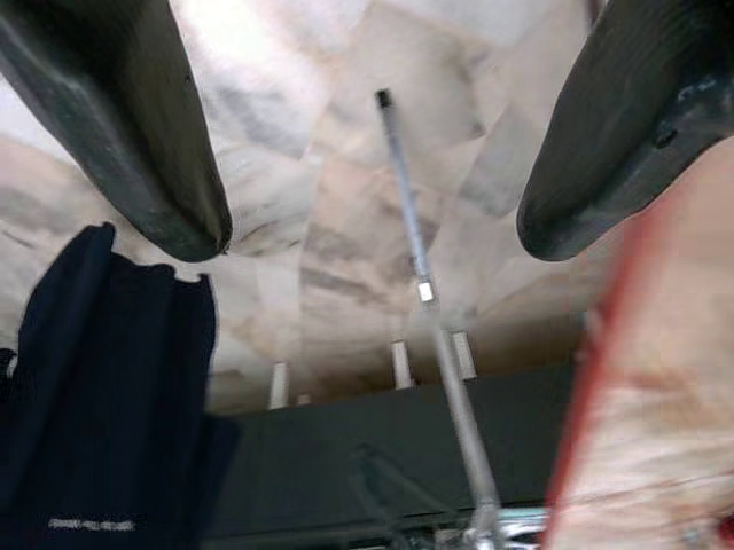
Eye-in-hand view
1. point column 388, row 285 further from lens than point column 91, row 109
(1) Yes
(2) No
(1) Yes
2. Depth estimate for point column 396, row 40, please.
(1) 145 centimeters
(2) 20 centimeters
(3) 39 centimeters
(4) 75 centimeters
(4) 75 centimeters
3. If you measured from the camera, how much farther would point column 383, row 78 be than point column 715, row 78?
(1) 35 centimeters
(2) 73 centimeters
(3) 16 centimeters
(4) 8 centimeters
(2) 73 centimeters
4. please estimate depth for point column 59, row 199
(1) 52 centimeters
(2) 93 centimeters
(3) 167 centimeters
(4) 29 centimeters
(2) 93 centimeters
5. Compute the depth of point column 10, row 197 in camera coordinates.
(1) 92 centimeters
(2) 58 centimeters
(1) 92 centimeters
6. What distance is there between point column 91, row 109 and point column 396, row 40?
(1) 21 centimeters
(2) 78 centimeters
(3) 41 centimeters
(4) 150 centimeters
(2) 78 centimeters
